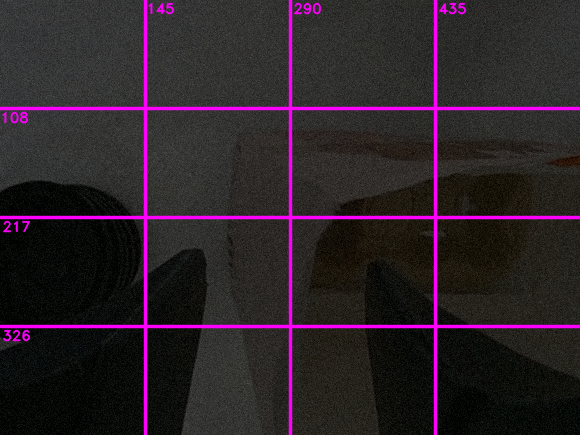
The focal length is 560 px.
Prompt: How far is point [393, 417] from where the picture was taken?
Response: 4.0 inches.

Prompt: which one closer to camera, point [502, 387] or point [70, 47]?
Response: Point [502, 387].

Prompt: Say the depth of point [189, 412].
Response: 16.4 inches.

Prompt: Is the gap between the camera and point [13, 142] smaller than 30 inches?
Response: Yep.

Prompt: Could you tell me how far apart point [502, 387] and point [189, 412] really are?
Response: 15.1 inches.

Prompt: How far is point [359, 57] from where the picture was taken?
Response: 17.0 inches.

